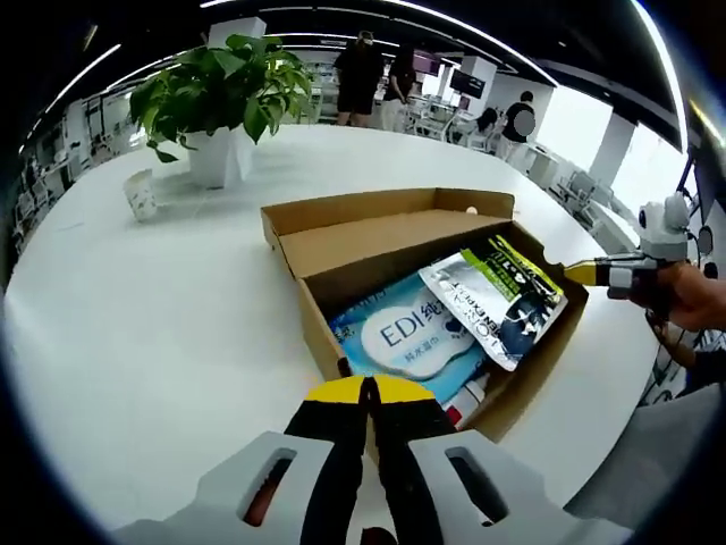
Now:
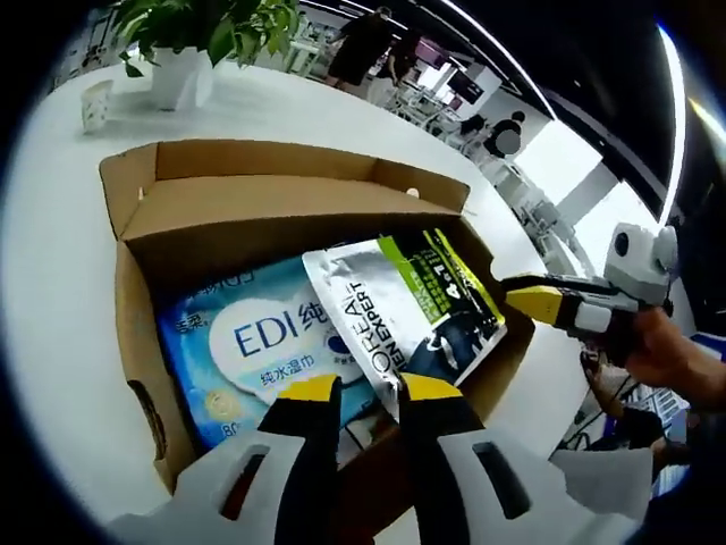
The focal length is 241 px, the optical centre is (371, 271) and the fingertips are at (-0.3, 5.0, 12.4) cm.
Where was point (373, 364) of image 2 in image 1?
[478, 332]
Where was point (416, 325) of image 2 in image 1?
[500, 304]
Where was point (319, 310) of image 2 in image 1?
[434, 306]
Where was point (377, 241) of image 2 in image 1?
[460, 253]
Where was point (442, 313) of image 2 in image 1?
[516, 294]
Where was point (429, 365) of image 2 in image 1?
[514, 330]
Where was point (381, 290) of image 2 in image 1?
[472, 285]
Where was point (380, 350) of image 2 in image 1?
[480, 322]
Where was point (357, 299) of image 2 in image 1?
[459, 293]
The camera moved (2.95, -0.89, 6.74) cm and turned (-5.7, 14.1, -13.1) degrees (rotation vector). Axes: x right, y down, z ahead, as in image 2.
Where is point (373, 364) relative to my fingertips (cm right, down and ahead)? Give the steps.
In image 1: (478, 332)
Lens distortion: too large to triangulate
Depth by eye ≈ 12.5 cm
Right of the camera ≈ 0.1 cm
Down from the camera ≈ 5.1 cm
Offset = (right, down, depth) - fingertips = (0.1, 5.1, 12.5) - (-0.3, 5.0, 12.4) = (0.4, 0.1, 0.1) cm
Would the fingertips close on that exact spot? yes
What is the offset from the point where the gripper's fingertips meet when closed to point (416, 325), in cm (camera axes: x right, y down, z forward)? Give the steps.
In image 1: (500, 304)
Lens distortion: too large to triangulate
Depth by eye ≈ 15.2 cm
Right of the camera = (x - centre x) * depth / focal length = (416 - 371) * 15.2 / 241 = 2.8 cm
Down from the camera = (y - centre y) * depth / focal length = (325 - 271) * 15.2 / 241 = 3.4 cm
Offset = (right, down, depth) - fingertips = (2.8, 3.4, 15.2) - (-0.3, 5.0, 12.4) = (3.1, -1.6, 2.8) cm
Would the fingertips close on that exact spot? no
